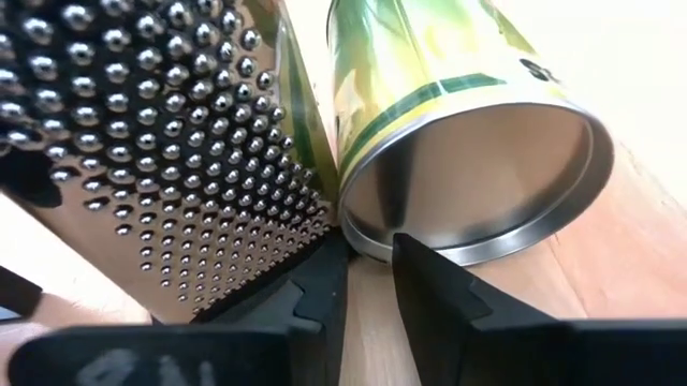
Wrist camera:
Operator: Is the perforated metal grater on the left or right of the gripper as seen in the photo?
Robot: Left.
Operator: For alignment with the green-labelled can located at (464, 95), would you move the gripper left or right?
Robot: Right.
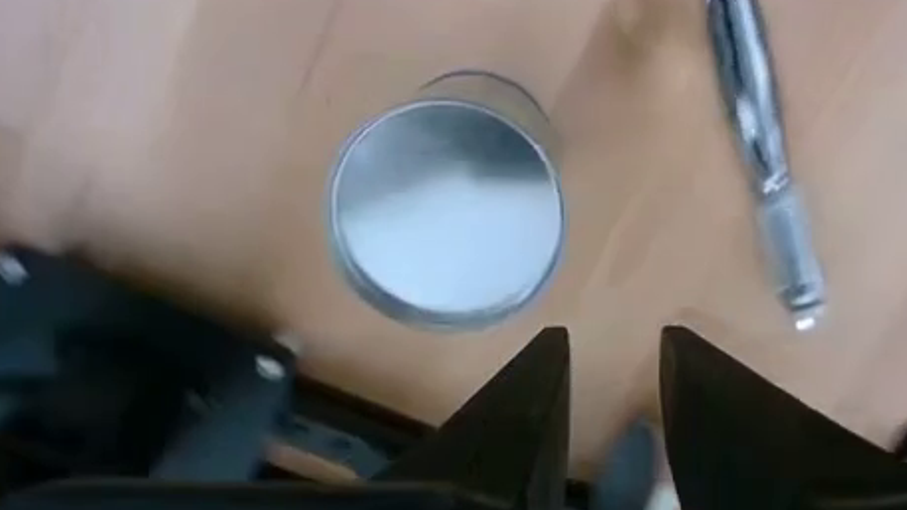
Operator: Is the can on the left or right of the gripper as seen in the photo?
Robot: Left.
